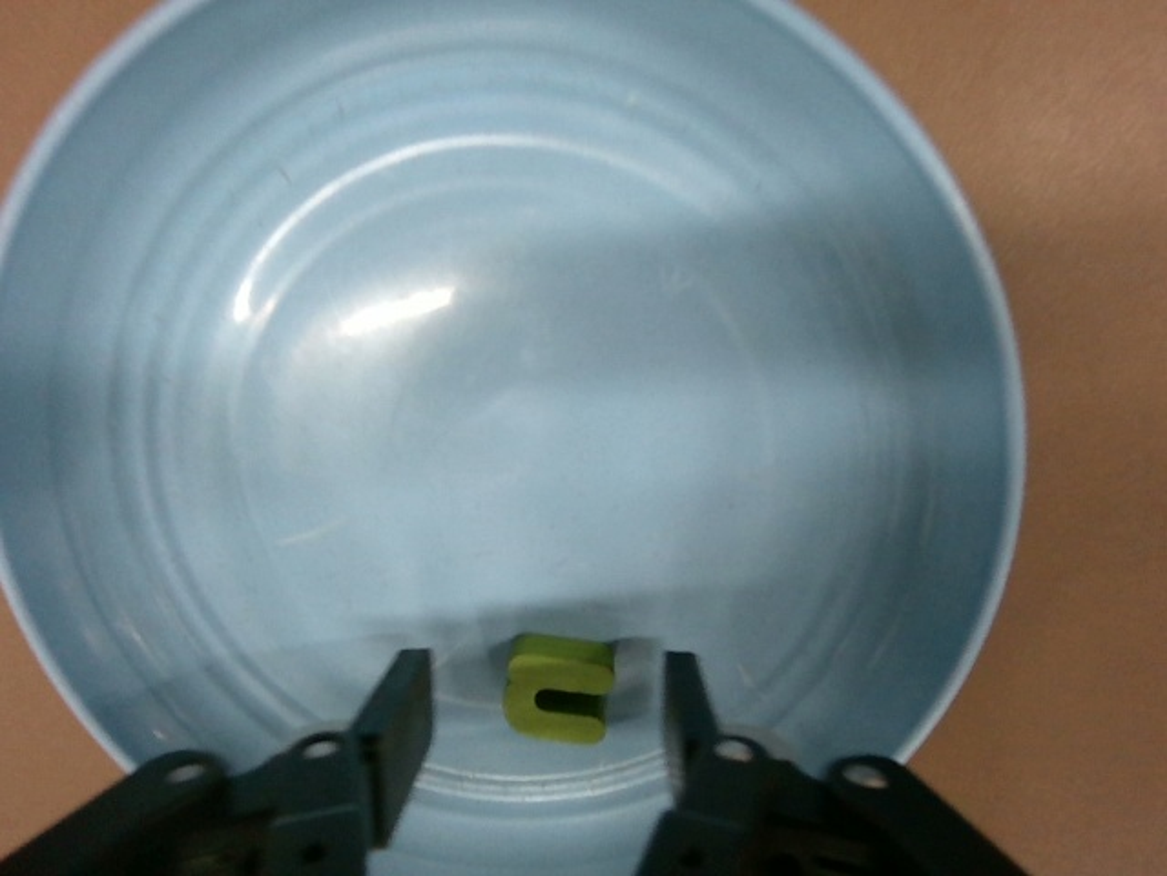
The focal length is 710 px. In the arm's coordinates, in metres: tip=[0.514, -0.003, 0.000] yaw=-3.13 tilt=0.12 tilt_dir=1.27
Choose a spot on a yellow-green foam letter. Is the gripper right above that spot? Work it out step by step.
Yellow-green foam letter: pixel (558, 688)
Going straight down, the gripper lands at: (545, 713)
Gap right in the image: about 0.003 m
Gap up in the image: about 0.009 m
Image right, in the arm's axes = (cos(yaw), sin(yaw)) = (cos(-3.13), sin(-3.13)) = (-1.000, -0.012)
Image up, in the arm's axes = (-sin(yaw), cos(yaw)) = (0.012, -1.000)
Move = gap right * image right + gap up * image up = 0.003 * (-1.000, -0.012) + 0.009 * (0.012, -1.000) = (-0.003, -0.009) m
Target = tip + move = (0.514, -0.003) + (-0.003, -0.009) = (0.511, -0.012) m
Length of the move = sqrt((-0.003)^2 + (-0.009)^2) = 0.009 m
Lined up (within 0.02 m)? 0.009 < 0.02, so yes
